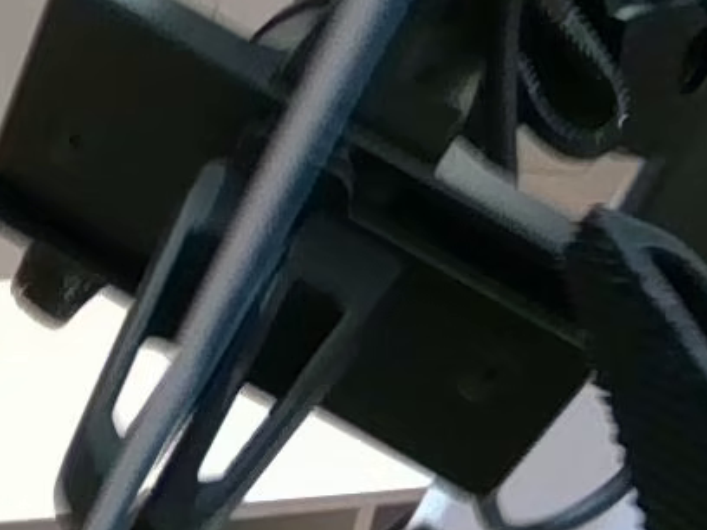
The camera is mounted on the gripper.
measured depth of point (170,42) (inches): 8.0
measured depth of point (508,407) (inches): 8.5
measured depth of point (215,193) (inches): 7.7
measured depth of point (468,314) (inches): 8.2
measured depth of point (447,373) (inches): 8.4
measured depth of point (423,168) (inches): 7.9
